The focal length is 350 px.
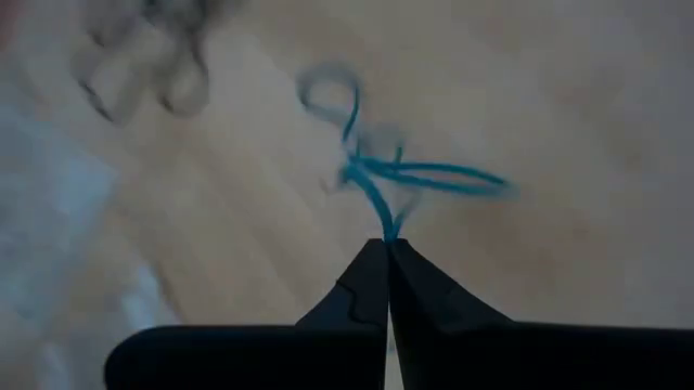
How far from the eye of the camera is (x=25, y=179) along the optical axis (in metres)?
0.315

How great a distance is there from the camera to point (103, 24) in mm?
286

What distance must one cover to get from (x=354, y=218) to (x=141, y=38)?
0.734 ft

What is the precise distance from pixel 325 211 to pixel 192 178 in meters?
0.106

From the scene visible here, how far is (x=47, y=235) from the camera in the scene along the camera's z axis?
0.301 metres

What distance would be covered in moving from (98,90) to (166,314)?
0.629 feet

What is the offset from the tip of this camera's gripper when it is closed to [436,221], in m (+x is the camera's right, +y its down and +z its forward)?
(0.036, -0.005, 0.079)

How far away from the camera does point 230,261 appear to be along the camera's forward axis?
0.762 feet

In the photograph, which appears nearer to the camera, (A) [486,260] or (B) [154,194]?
(A) [486,260]

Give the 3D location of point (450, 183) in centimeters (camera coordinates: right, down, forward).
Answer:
(5.3, -0.7, 18.6)

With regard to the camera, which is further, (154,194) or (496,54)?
(154,194)

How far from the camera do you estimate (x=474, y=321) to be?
59mm

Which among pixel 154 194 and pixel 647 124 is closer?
pixel 647 124

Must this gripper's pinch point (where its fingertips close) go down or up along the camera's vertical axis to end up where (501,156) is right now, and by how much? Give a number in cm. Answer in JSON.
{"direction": "up", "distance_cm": 3.9}

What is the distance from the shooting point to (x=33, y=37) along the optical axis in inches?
12.53

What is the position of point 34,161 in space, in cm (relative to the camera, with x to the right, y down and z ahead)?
(-28.4, -3.1, 31.1)

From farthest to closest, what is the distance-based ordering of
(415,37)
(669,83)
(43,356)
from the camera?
(43,356) > (415,37) > (669,83)

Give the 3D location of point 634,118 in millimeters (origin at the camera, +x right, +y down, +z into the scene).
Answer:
(130, -36, 159)

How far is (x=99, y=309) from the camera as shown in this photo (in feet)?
0.900

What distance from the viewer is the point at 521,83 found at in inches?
6.93

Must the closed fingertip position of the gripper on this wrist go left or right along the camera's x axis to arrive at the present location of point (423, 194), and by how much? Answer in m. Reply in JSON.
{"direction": "right", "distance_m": 0.029}

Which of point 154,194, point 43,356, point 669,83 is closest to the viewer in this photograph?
point 669,83

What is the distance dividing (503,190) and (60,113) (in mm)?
359

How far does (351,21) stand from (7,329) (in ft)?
1.305

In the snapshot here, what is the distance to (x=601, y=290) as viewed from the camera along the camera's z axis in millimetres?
161

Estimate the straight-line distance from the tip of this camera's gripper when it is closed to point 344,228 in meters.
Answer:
0.097

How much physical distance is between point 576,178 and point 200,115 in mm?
234
